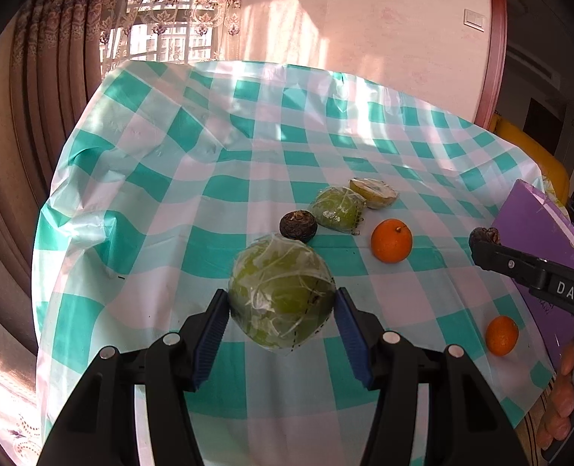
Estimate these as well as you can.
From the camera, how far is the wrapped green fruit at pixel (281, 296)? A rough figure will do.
approximately 4 in
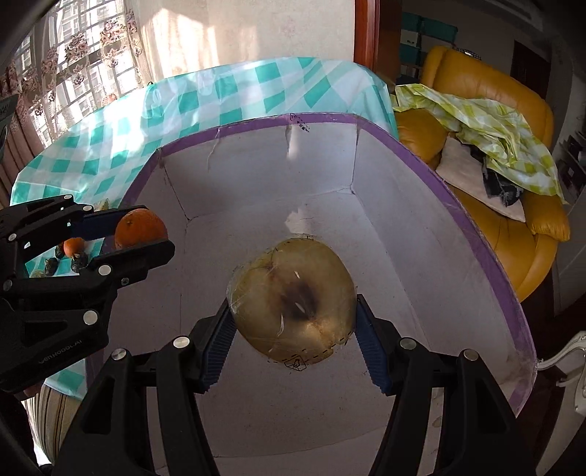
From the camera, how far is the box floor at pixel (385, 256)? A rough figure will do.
approximately 10 in
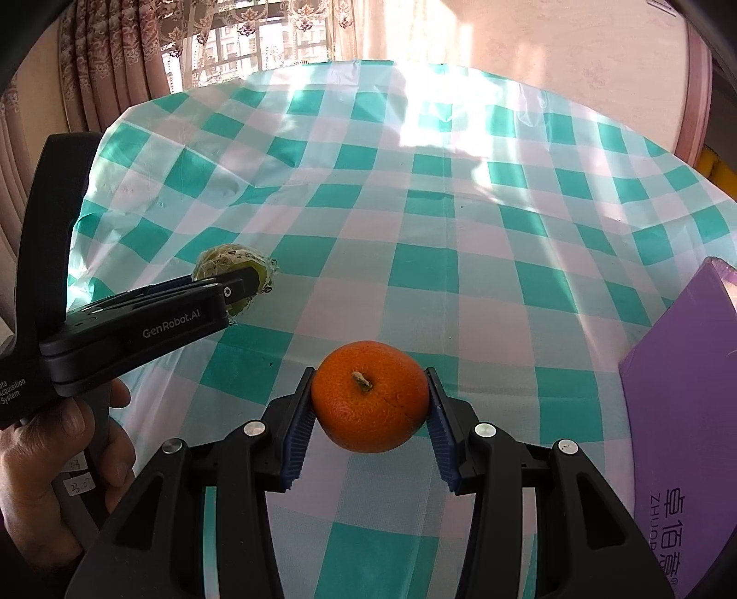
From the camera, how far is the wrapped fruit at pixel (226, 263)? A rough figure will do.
approximately 6 in
